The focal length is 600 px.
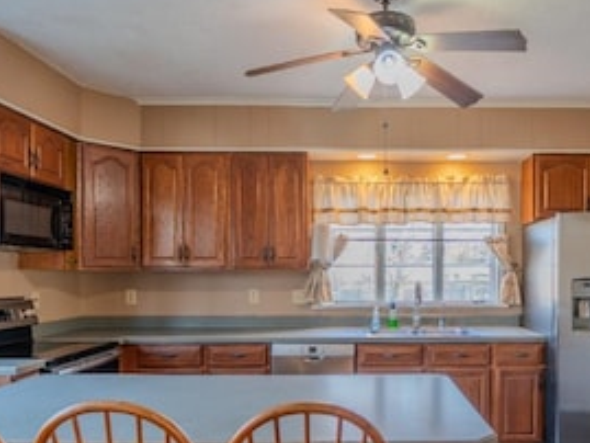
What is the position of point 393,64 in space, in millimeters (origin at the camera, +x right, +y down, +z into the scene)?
(415, -626, 2488)

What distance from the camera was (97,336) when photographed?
449cm

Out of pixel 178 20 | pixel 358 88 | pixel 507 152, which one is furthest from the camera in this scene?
pixel 507 152

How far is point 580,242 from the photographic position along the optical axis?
3802 millimetres

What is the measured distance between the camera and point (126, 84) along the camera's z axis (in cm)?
437

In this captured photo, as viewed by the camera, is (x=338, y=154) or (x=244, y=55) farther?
(x=338, y=154)

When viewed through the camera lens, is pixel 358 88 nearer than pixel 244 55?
Yes

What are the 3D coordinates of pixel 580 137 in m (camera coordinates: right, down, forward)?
(2.12, -0.62, 4.30)

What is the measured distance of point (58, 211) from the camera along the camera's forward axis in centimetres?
402

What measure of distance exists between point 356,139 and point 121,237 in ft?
6.05

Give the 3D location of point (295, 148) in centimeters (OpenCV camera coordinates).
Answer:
(3, -53, 460)

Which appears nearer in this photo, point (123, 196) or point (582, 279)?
point (582, 279)

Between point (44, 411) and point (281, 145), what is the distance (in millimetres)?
2923

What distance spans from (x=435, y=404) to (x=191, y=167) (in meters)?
3.11

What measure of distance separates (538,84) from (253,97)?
2005mm

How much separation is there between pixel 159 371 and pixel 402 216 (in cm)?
216

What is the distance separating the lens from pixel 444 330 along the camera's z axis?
442 centimetres

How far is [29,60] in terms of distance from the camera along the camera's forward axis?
150 inches

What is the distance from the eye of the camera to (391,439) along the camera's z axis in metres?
1.57

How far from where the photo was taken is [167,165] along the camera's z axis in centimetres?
467

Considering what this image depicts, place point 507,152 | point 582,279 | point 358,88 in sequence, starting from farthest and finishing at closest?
point 507,152 → point 582,279 → point 358,88

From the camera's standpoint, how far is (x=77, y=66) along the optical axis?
4.06m

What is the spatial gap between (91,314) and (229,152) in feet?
5.36
